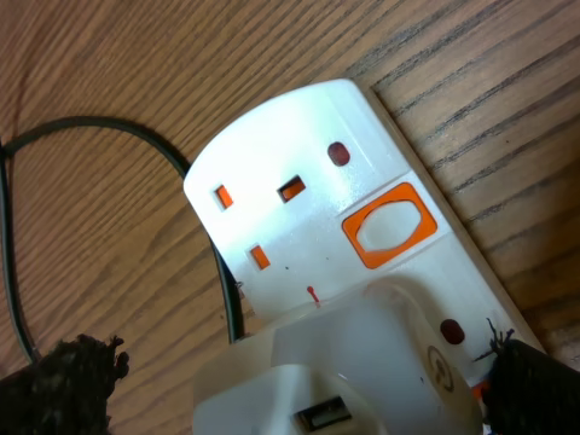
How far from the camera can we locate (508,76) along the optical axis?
103mm

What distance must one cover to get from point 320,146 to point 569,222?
70mm

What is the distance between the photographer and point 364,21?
119 millimetres

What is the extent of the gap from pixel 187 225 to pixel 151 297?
1.77 inches

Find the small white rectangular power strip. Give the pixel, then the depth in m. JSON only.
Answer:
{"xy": [323, 207], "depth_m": 0.107}

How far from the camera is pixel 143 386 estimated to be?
0.662 ft

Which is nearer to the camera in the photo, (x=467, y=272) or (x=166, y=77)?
(x=467, y=272)

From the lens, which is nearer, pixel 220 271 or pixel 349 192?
pixel 349 192

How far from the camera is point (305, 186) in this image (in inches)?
4.30

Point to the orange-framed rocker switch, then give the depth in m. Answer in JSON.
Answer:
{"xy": [383, 224], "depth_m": 0.102}

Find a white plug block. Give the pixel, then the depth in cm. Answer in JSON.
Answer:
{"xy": [334, 361], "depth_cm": 7.9}

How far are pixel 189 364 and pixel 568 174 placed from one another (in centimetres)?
16.6

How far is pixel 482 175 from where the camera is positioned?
11.0 cm

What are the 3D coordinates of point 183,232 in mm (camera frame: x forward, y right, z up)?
(170, -46, -6)

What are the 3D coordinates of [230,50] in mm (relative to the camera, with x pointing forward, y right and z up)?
(144, -22, 61)

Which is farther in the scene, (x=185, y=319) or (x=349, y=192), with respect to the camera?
(x=185, y=319)

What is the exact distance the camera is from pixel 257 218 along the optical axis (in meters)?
0.118

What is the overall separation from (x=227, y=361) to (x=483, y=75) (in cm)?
10.3

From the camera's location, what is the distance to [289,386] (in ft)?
0.275

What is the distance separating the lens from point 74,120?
0.190 m
